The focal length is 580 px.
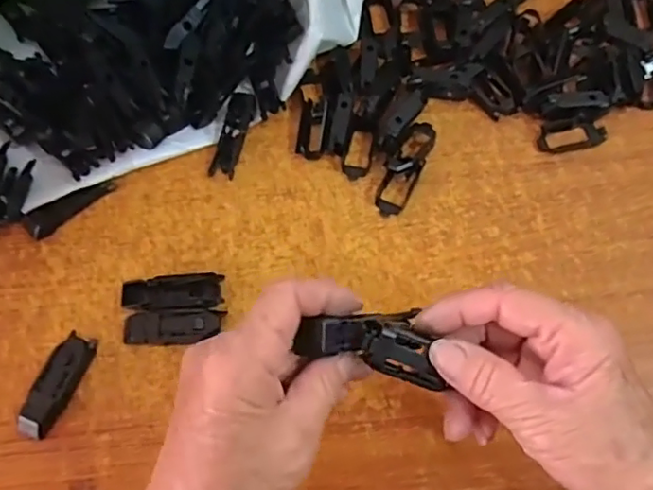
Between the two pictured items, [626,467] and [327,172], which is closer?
[626,467]

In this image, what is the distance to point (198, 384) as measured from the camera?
0.756ft

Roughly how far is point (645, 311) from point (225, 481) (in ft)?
1.005

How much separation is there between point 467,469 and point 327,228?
0.184 m

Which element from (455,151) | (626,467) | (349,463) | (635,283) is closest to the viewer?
(626,467)

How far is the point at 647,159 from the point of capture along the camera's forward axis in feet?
1.408

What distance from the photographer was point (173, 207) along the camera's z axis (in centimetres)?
42.3

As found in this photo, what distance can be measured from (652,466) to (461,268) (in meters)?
0.193

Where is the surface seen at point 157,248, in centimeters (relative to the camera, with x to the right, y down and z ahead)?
(-12.1, 0.2, 41.1)

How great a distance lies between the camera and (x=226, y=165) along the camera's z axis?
0.430 m

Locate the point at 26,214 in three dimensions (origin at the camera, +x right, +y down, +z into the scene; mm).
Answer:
(-211, -22, 404)

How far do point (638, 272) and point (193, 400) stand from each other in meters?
0.317

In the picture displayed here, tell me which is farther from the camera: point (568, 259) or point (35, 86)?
point (35, 86)

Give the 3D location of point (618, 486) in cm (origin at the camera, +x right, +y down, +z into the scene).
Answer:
(11.4, 9.4, 22.4)

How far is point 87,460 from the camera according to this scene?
1.172 ft

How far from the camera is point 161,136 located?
42.8 centimetres

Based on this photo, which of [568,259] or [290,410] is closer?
[290,410]

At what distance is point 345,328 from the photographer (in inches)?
10.57

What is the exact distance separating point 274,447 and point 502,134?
1.018ft

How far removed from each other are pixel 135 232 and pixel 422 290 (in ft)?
0.684

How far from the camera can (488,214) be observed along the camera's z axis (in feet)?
1.368

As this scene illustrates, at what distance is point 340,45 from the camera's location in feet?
1.481

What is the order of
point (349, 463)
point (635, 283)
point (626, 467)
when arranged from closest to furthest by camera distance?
point (626, 467)
point (349, 463)
point (635, 283)
